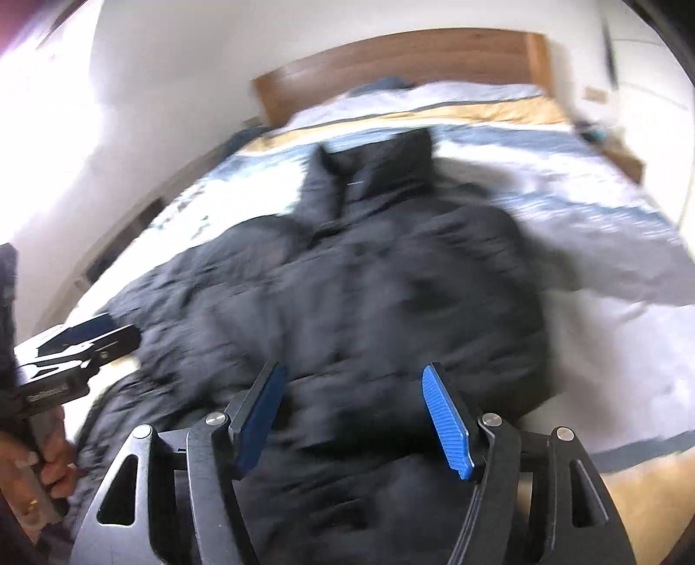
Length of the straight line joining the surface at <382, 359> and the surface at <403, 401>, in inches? 1.3 in
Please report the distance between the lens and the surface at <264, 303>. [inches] 10.1 in
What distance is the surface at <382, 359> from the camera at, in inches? 7.0 in
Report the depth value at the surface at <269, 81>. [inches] 51.8 in
